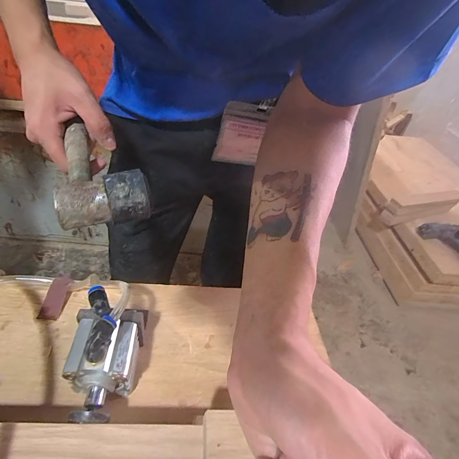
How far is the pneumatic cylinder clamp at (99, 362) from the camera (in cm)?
24.0
